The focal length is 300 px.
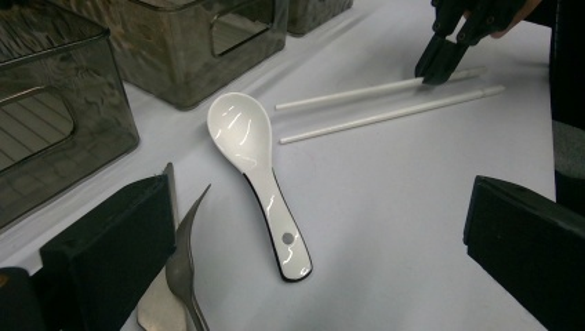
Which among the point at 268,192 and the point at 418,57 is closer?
the point at 268,192

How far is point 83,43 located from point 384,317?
200mm

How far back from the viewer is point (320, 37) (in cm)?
34.7

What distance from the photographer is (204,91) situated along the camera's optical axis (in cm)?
24.0

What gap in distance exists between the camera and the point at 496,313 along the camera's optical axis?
0.155m

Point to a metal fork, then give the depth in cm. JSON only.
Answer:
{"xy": [182, 275], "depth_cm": 14.9}

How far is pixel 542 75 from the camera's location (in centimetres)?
34.2

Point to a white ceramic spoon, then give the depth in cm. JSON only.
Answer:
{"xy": [258, 177], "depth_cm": 19.3}

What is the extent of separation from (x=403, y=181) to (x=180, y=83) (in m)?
0.175

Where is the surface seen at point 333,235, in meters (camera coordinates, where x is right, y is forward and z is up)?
(0.024, 0.176, -0.041)

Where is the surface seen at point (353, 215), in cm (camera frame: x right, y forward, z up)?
(3.8, 18.7, -3.1)

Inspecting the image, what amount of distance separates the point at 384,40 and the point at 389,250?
0.279m

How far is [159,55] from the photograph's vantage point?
20.6cm

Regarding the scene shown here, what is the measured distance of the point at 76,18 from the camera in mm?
164

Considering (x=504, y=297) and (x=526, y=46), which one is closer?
(x=504, y=297)

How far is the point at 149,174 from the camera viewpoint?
0.191 meters

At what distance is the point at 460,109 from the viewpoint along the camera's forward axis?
279mm

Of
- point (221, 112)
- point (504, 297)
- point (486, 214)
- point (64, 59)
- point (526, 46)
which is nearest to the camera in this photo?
point (486, 214)

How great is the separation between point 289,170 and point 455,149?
139 mm
